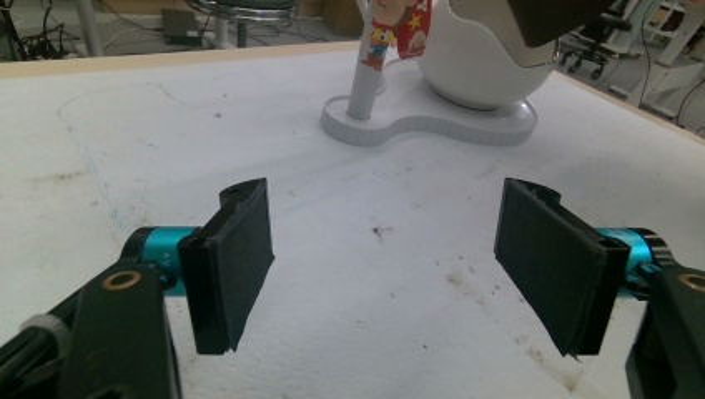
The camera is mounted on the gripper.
Give me the range from the camera to the bowl at (483, 57). (in centimeters)
=> The depth is 29.8 centimeters.
depth of point (167, 34)
(in centimeters)
=> 187.1 centimeters.
How far is point (401, 348) from where the picture was taken (centimeters)?
=> About 16.2 centimeters.
Which is nearer in depth, point (256, 55) or point (343, 201)?
=> Looks like point (343, 201).
Nearer to camera: point (354, 128), or point (325, 34)?
=> Point (354, 128) is in front.
How far into the scene is point (517, 168), counting from the camera (centimeters)?
=> Close to 30.9 centimeters.
How far apart, point to point, are point (343, 201) and the bowl at (483, 57) (centimeters)?
=> Best guess: 17.9 centimeters.
Please determine how far apart point (401, 348) and point (325, 34) are. (in centimeters)
=> Around 264.7 centimeters.
